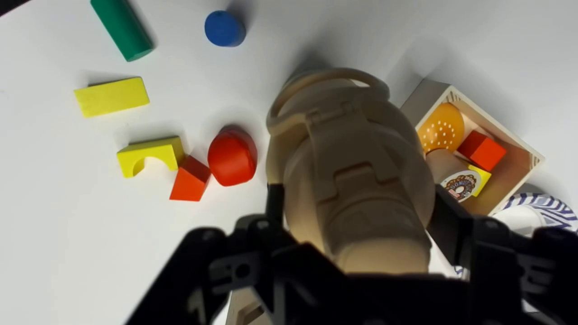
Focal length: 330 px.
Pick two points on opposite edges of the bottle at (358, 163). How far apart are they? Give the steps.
Physical size ≈ 8.6 cm
Opposite edges: (266, 163), (426, 163)
Size in the image = 426 - 266 = 160 px
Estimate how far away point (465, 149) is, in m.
0.38
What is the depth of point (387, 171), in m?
0.13
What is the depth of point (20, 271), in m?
0.46
